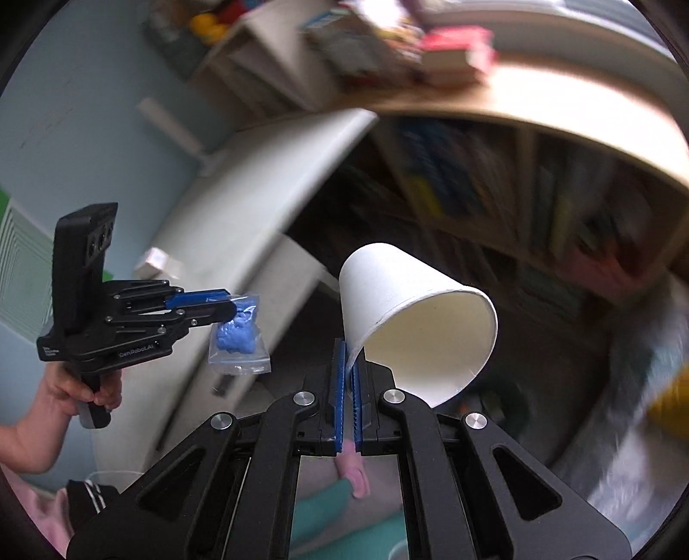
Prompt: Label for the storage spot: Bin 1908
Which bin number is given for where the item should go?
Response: The item should go in bin 1908.

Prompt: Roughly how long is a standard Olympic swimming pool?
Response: A standard Olympic swimming pool is 50 metres long.

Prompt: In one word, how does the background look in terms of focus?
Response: Blurry

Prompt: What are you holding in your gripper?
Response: A white paper cup

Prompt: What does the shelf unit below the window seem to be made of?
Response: It seems to be made of light-coloured wood.

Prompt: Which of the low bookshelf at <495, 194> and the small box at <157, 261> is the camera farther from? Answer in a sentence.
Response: For the low bookshelf at <495, 194> versus the small box at <157, 261>, the deeper object is the small box.

